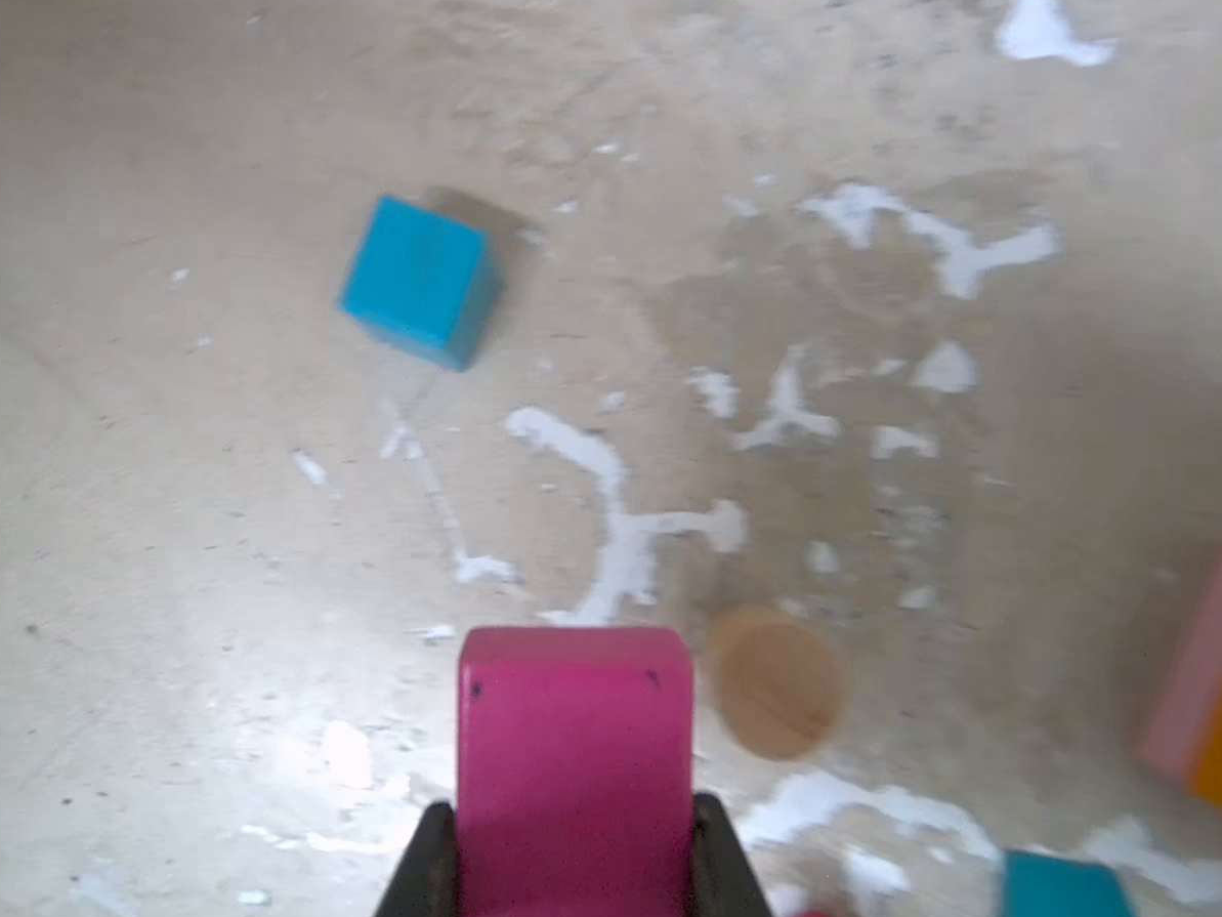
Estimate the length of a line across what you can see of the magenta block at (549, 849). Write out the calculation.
Real span ~ 2.7 cm
Edges: (458, 849), (690, 849)
Span in the image = 690 - 458 = 232 px
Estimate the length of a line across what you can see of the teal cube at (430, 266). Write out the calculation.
Real span ~ 3.2 cm
Edges: (399, 348), (448, 219)
Span in the image = sqrt((448 - 399)**2 + (348 - 219)**2) = 138 px
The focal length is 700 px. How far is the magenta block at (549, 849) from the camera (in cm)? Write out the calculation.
Distance from the camera = focal length * real span / span in the image = 700 * 2.7 / 232 = 8.1 cm
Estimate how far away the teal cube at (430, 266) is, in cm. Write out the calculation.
Distance from the camera = focal length * real span / span in the image = 700 * 3.2 / 138 = 16.2 cm
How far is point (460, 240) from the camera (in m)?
0.171
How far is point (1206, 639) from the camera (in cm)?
17.6
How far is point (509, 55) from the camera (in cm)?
20.6
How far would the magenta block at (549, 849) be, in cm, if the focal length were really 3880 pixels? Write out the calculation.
Distance from the camera = focal length * real span / span in the image = 3880 * 2.7 / 232 = 45.2 cm
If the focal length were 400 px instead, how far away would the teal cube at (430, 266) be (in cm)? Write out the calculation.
Distance from the camera = focal length * real span / span in the image = 400 * 3.2 / 138 = 9.3 cm
